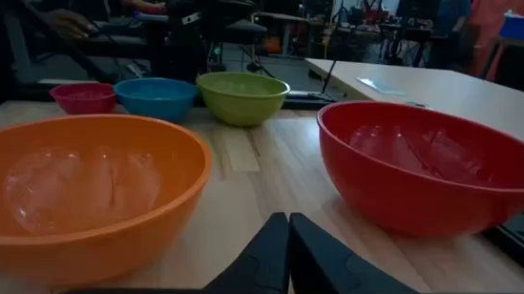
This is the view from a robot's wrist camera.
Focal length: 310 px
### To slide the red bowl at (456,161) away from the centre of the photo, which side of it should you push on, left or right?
left

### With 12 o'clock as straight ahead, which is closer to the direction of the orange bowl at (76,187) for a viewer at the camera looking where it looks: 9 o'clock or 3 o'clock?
9 o'clock

